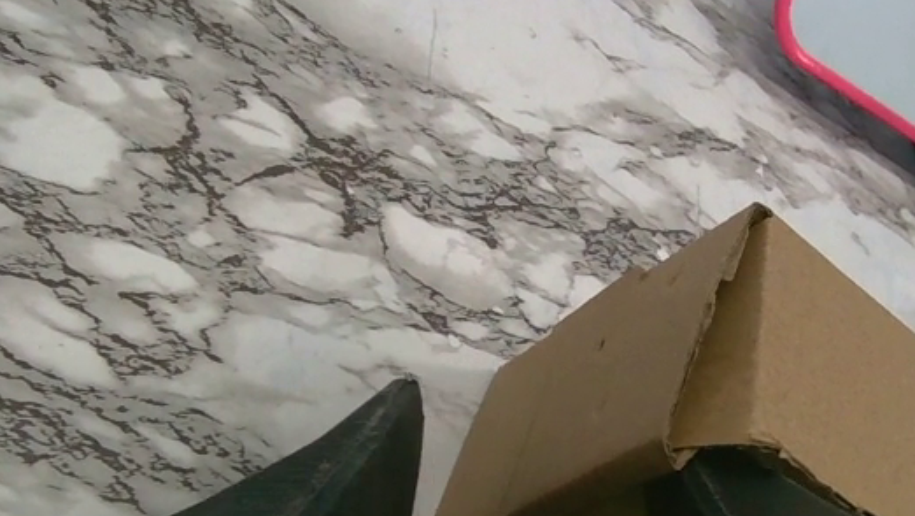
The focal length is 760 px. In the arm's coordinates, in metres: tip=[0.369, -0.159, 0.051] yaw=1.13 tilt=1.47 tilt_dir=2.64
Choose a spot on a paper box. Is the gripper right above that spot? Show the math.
Paper box: at (866, 395)
Going straight down, the gripper lands at: (527, 394)
Offset right in the image ≈ 0.030 m
Offset up in the image ≈ -0.014 m
Image right, in the arm's axes = (cos(yaw), sin(yaw)) = (cos(1.13), sin(1.13)) = (0.427, 0.904)
Image up, in the arm's axes = (-sin(yaw), cos(yaw)) = (-0.904, 0.427)
Move = offset right × image right + offset up × image up = 0.030 × (0.427, 0.904) + (-0.014) × (-0.904, 0.427) = (0.025, 0.021) m
Goal = tip + move = (0.369, -0.159) + (0.025, 0.021) = (0.394, -0.138) m
Length of the move = √(0.025² + 0.021²) = 0.033 m
Lined up (within 0.02 m)? 0.033 ≥ 0.02, so no
